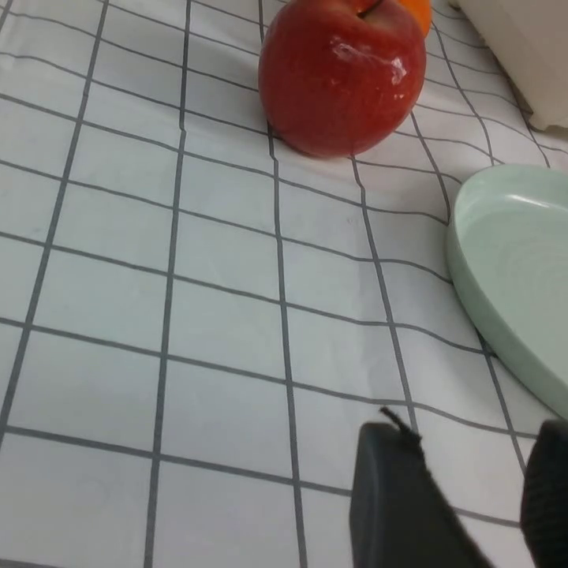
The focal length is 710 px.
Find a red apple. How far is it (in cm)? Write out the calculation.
Position in the image: (341, 76)
Endpoints: (258, 79), (424, 79)
Size in pixels = 424 - 258 = 166 px
Physical size ~ 7.7 cm
Depth = focal length * physical size / size in pixels = 710 * 7.7 / 166 = 32.9 cm
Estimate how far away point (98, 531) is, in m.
0.20
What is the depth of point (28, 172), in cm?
28.4
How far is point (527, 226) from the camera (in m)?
0.38
